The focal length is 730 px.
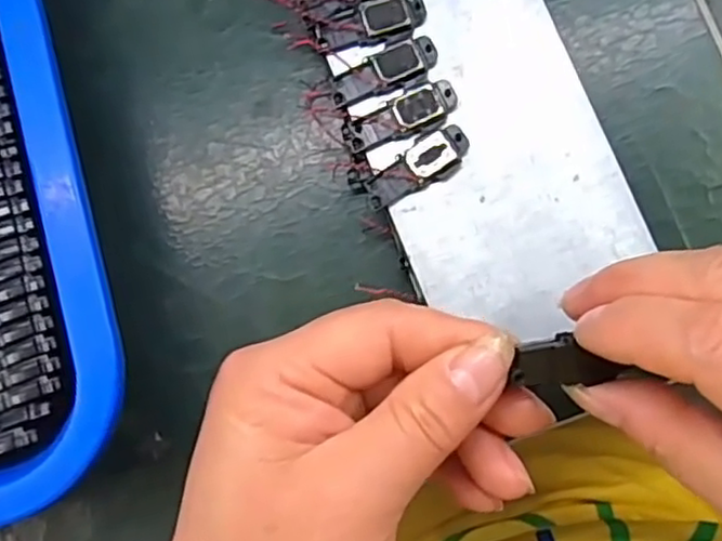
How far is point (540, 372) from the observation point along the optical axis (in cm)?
19.2

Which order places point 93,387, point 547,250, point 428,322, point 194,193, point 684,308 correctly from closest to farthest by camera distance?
point 684,308, point 428,322, point 93,387, point 547,250, point 194,193

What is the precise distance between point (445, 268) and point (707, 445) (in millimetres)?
100

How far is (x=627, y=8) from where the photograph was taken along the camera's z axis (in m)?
0.269

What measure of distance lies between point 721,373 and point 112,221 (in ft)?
0.687

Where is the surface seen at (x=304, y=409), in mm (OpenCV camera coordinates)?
(-14, 34, 181)

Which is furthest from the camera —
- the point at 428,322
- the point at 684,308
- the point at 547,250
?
the point at 547,250

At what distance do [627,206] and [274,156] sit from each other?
128 millimetres

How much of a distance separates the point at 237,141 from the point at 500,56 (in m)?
0.101

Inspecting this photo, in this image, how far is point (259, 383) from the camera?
0.601 feet

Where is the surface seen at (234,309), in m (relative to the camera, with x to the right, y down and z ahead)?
(-0.046, 0.014, 0.266)

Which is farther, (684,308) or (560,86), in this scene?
(560,86)

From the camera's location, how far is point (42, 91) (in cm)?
23.5

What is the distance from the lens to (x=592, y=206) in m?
0.245

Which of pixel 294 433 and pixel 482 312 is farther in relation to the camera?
pixel 482 312

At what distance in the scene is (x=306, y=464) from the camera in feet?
0.573

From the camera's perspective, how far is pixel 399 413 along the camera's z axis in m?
0.181

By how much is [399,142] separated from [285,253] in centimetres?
5.8

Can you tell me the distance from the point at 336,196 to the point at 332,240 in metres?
0.016

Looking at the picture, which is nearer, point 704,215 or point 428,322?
point 428,322

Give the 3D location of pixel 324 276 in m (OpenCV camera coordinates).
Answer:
(-0.013, 0.002, 0.265)

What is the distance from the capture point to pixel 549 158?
0.249 m

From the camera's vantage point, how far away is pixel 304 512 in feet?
0.560
